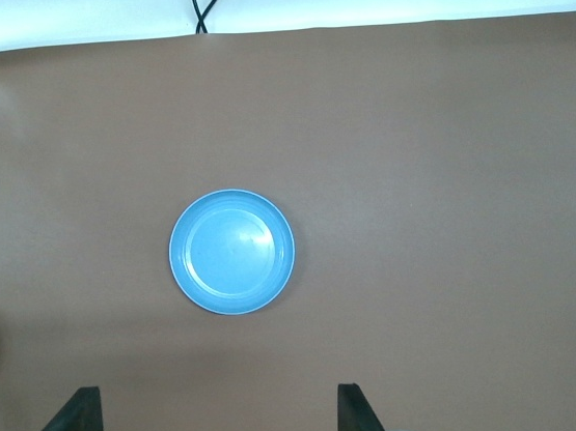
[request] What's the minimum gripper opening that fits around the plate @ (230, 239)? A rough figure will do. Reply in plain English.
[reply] The span of the plate @ (230, 239) from edge to edge is 196 millimetres.
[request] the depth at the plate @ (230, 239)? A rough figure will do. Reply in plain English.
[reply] The z-distance from the camera to the plate @ (230, 239) is 645 millimetres.
